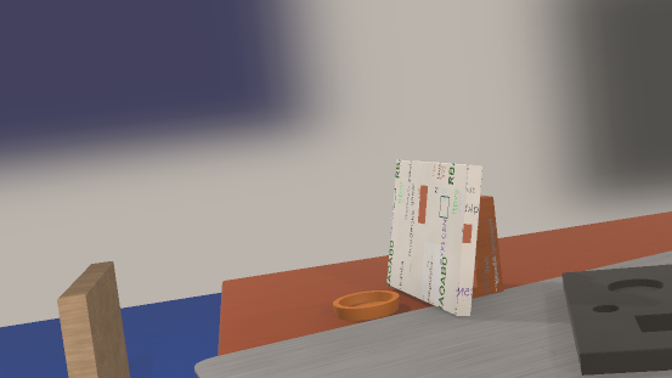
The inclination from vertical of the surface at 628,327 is 89°.
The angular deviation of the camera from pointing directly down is 84°.
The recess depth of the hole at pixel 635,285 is 0.005 metres.
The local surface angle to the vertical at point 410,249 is 12°.
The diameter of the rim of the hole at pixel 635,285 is 0.038 metres.
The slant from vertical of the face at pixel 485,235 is 0°.
